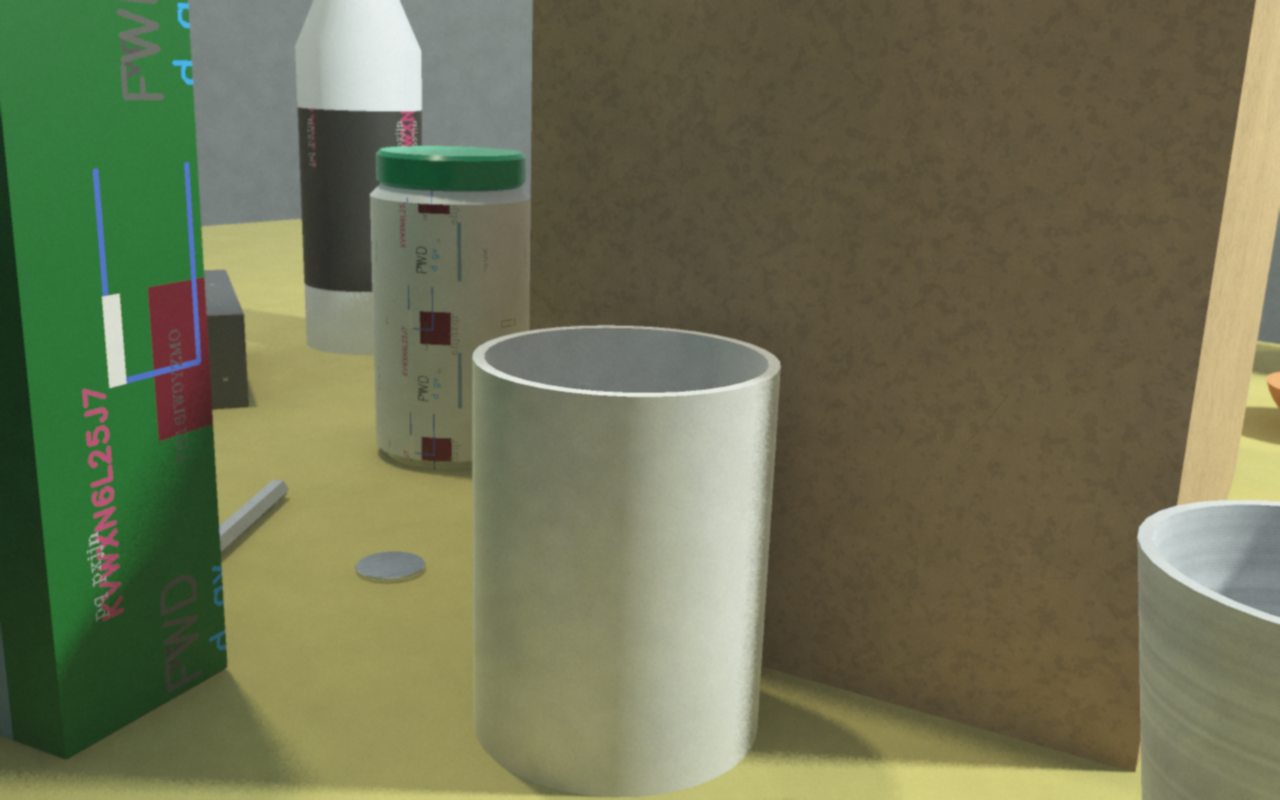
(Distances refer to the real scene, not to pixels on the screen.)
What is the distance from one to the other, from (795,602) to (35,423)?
215mm

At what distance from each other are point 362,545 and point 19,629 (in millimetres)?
163

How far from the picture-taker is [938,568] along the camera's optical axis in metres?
0.347

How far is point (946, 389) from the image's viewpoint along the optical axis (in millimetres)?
335

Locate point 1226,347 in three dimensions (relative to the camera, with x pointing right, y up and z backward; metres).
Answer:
(0.183, 0.016, -0.383)

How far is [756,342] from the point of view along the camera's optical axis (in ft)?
1.184

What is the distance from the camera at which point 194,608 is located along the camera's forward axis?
0.354m

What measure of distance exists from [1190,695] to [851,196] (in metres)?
0.157

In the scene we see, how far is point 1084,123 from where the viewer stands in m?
0.303

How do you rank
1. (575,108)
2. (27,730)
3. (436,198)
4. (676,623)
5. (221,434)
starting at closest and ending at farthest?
(676,623)
(27,730)
(575,108)
(436,198)
(221,434)

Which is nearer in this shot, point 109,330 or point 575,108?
point 109,330

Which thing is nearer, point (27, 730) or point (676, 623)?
point (676, 623)

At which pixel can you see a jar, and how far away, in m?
(442, 290), 0.531 m

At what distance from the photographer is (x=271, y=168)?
3.807m

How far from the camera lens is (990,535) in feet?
1.108

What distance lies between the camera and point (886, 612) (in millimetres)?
358

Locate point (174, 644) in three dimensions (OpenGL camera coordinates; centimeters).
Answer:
(-13.2, -7.0, -34.8)

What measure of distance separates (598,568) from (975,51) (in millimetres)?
162
